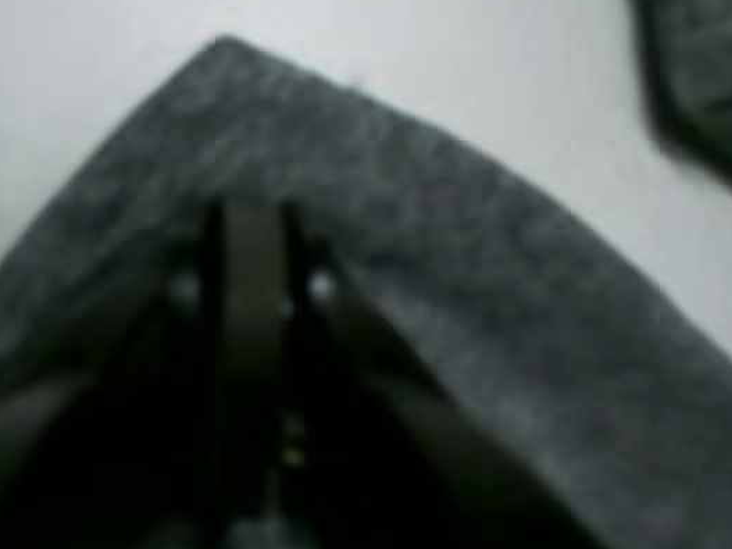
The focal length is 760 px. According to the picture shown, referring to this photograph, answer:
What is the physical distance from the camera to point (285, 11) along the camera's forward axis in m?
0.130

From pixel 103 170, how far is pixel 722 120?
0.127m

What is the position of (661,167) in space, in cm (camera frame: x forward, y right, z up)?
(16.8, 5.9, 2.2)

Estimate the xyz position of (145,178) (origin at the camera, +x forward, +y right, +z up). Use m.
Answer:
(0.114, -0.035, 0.015)

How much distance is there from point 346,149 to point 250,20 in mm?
27

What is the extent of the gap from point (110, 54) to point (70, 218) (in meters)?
0.027

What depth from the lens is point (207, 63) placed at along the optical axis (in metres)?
0.121

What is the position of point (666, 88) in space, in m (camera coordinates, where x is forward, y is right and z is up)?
(0.169, 0.060, 0.038)

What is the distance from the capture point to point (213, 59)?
12.1cm

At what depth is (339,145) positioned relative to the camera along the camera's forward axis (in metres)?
0.128

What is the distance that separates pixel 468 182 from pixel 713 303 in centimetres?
6.8

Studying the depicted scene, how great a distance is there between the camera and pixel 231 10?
12.5cm

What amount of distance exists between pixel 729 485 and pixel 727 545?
0.039 ft

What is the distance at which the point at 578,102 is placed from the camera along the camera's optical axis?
15.9 centimetres

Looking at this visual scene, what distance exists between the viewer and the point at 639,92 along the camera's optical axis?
0.547 ft

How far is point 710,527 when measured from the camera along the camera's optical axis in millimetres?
164

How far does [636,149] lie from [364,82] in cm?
6.2

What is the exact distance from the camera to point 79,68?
0.112 meters
